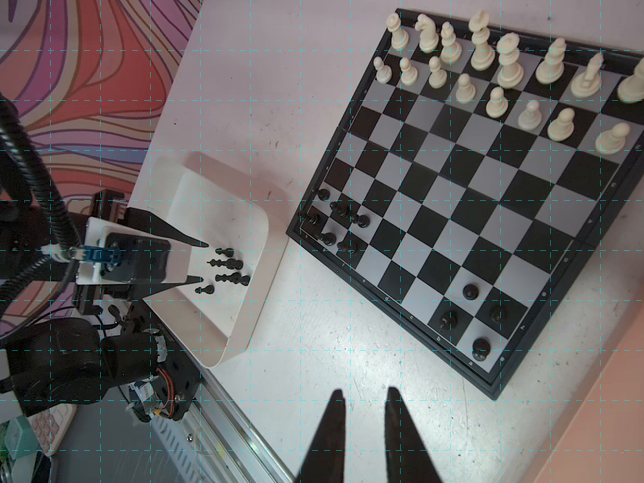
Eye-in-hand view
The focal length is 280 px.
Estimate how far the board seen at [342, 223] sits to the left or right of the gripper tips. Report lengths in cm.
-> 1.8 cm to the left.
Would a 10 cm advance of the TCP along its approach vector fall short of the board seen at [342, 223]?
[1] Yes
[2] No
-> [1]
